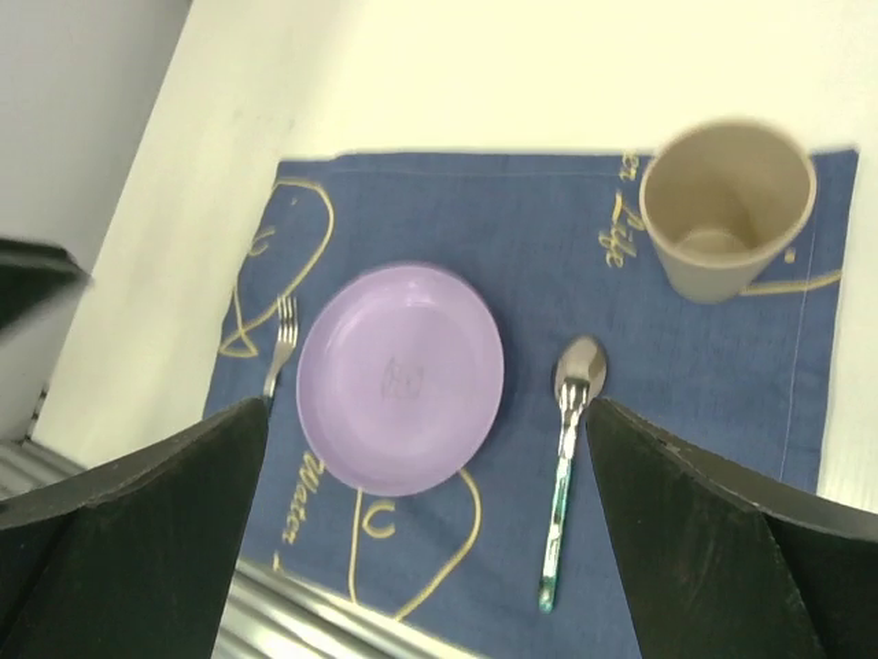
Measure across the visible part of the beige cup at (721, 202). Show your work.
Physical size ≈ 8.9 cm
Edges: (666, 146), (775, 256)
Apparent size = sqrt((775 - 666)^2 + (256 - 146)^2) = 155 px
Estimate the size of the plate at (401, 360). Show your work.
Physical size ≈ 20.2 cm
Edges: (399, 265), (399, 494)
Apparent size = 494 - 265 = 229 px
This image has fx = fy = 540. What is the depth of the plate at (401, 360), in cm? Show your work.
Distance = focal length * physical size / apparent size = 540 * 20.2 / 229 = 47.6 cm
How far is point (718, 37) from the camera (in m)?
0.446
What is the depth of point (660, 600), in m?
0.102
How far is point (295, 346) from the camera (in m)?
0.540
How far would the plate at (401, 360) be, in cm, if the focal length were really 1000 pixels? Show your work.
Distance = focal length * physical size / apparent size = 1000 * 20.2 / 229 = 88.2 cm
